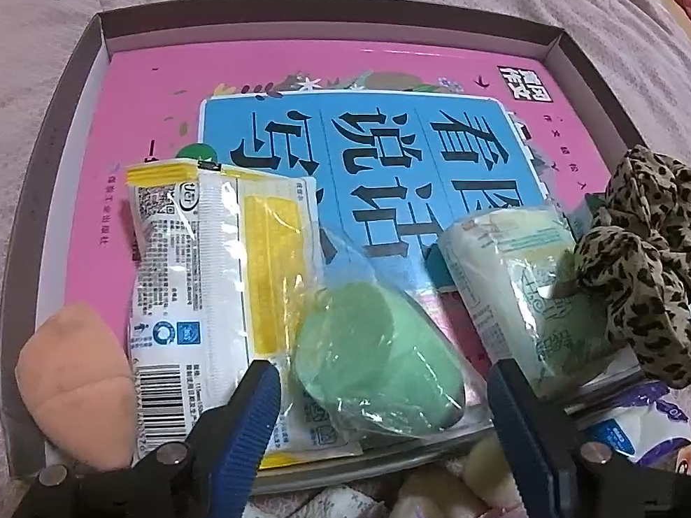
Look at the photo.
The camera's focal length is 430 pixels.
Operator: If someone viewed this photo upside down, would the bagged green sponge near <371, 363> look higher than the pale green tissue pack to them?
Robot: yes
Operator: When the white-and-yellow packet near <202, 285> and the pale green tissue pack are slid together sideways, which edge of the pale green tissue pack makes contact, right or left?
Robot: left
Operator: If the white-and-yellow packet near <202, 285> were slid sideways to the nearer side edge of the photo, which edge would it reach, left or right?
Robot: left
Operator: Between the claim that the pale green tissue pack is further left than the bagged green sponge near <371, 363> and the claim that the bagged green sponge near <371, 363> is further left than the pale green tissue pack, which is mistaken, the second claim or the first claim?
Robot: the first claim
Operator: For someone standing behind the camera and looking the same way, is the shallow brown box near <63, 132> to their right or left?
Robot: left
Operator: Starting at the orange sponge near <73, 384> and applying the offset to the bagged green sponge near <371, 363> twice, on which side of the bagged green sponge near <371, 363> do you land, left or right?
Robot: right
